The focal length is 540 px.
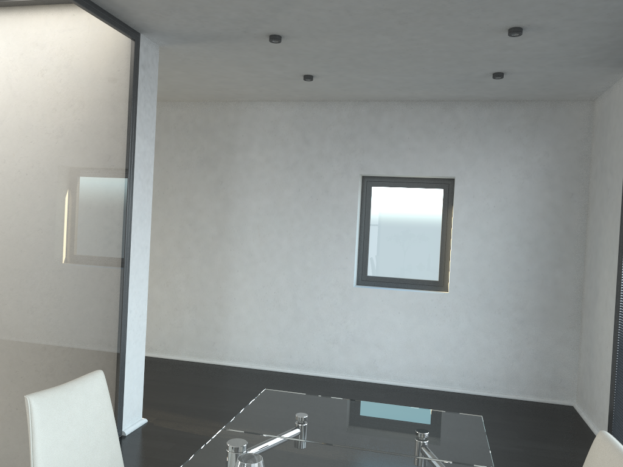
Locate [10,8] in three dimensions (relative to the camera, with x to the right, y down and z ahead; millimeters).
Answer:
(-1410, -1053, 2528)

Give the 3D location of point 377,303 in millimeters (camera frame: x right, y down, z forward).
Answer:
(636, 671, 5195)

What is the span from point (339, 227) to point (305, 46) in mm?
2028

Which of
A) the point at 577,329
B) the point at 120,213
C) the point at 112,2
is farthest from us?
the point at 577,329

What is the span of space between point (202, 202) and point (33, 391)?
3.03 meters

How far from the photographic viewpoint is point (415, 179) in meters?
5.30

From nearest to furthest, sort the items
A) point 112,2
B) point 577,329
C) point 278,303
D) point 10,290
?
1. point 10,290
2. point 112,2
3. point 577,329
4. point 278,303

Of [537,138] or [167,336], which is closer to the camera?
[537,138]

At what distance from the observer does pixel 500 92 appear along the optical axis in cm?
463

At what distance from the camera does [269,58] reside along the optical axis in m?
3.99

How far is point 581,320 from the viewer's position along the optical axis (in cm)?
475

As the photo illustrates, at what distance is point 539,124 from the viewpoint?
485 centimetres

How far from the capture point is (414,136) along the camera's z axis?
511 cm

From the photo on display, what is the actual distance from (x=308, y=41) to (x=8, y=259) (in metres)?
2.23

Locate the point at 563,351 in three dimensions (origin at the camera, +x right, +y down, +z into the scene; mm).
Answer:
(2252, 1051, 4819)

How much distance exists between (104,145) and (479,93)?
315 centimetres

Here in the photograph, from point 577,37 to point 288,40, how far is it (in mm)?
1788

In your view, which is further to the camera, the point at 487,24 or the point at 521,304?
the point at 521,304

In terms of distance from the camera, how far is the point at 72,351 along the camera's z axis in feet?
10.2

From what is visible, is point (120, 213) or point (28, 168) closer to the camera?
point (28, 168)

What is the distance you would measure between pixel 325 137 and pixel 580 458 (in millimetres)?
3410

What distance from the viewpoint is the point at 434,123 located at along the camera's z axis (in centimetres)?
507

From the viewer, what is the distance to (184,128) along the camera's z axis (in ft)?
18.5
